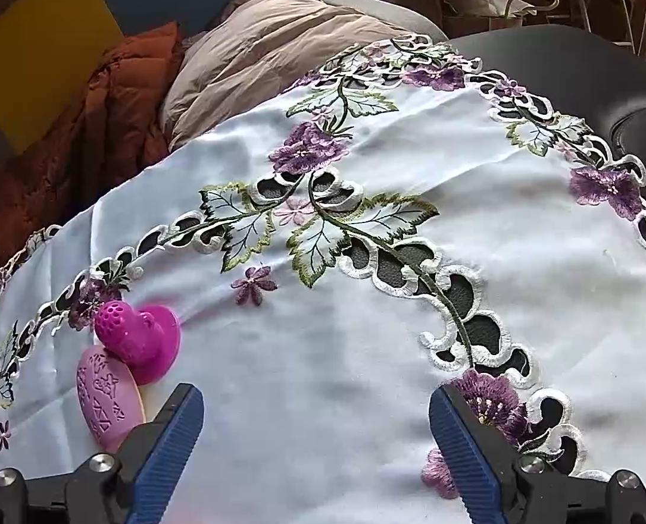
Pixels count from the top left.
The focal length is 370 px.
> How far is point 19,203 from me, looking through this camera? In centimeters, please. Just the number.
51.1
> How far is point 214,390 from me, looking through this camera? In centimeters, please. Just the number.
18.9
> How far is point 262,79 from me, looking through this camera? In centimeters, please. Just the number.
41.2
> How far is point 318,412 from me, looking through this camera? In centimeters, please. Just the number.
16.8
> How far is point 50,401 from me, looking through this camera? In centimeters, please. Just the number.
20.8
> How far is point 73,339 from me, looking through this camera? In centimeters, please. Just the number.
23.7
